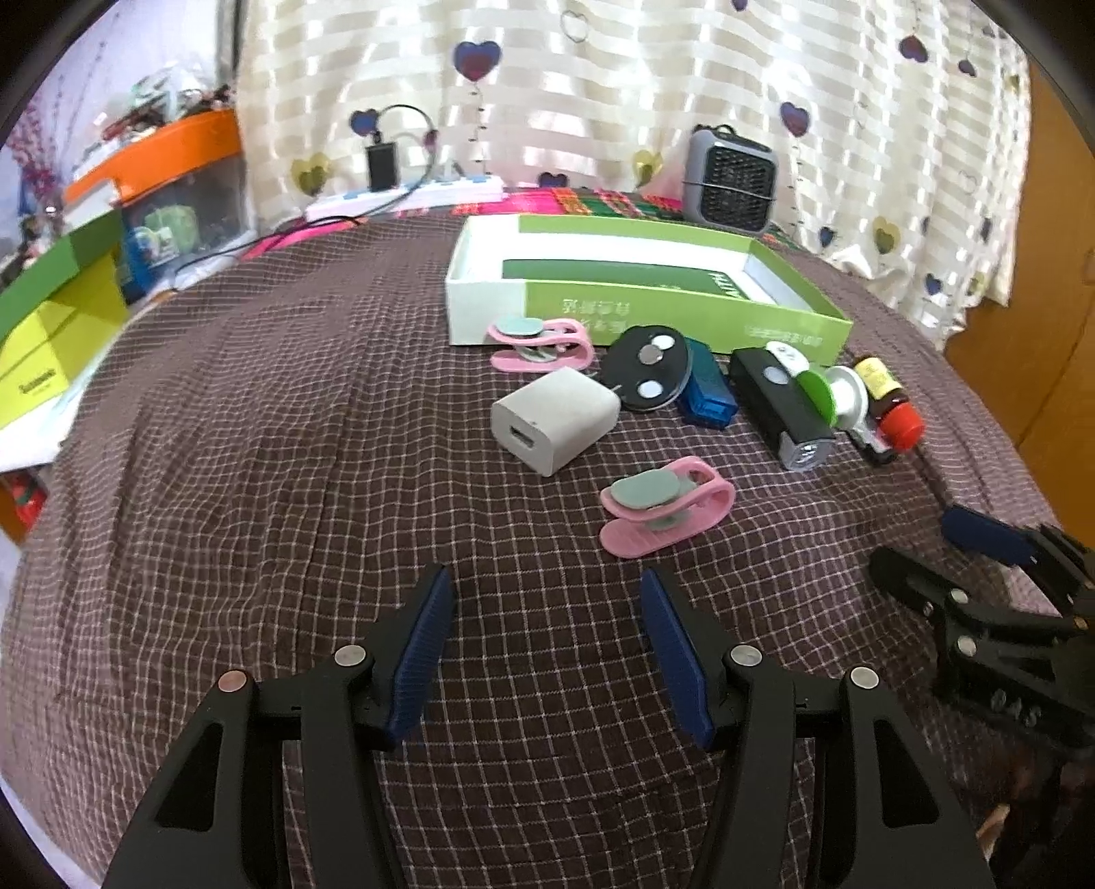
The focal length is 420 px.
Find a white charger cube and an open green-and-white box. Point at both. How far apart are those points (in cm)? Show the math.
White charger cube: pixel (555, 418), depth ≈ 15.0 cm
Open green-and-white box: pixel (644, 308), depth ≈ 19.5 cm
Offset in the image plane ≈ 7.6 cm
Depth offset = 19.5 - 15.0 = 4.5 cm
Total distance = √(offset in the image plane² + depth offset²) = √(7.6² + 4.5²) = 8.8 cm
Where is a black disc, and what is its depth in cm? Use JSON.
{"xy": [647, 366], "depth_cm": 18.1}
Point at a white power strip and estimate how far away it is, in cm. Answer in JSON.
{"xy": [415, 200], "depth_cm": 42.2}
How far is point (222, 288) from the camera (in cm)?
24.4
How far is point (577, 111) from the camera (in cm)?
42.6
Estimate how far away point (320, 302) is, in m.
0.25
